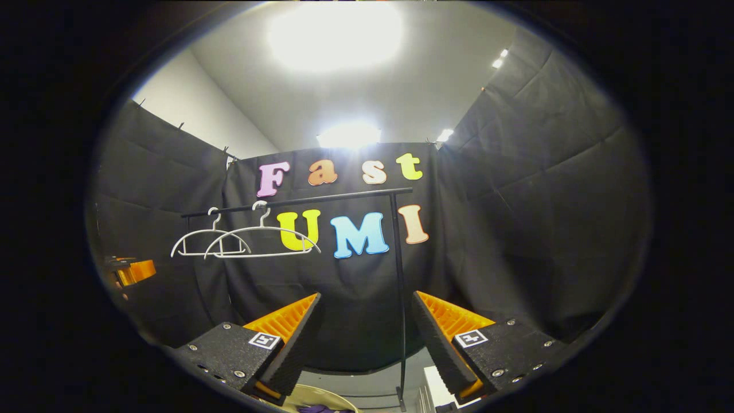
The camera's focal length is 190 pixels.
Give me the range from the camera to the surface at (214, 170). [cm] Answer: 104.5 centimeters from the camera.
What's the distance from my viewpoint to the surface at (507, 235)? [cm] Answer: Roughly 59.4 centimeters.
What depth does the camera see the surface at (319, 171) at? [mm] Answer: I'd say 1306 millimeters.
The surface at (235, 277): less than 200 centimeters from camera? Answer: yep
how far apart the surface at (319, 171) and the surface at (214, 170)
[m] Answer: About 0.897 meters apart.
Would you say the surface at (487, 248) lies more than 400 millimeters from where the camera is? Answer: yep
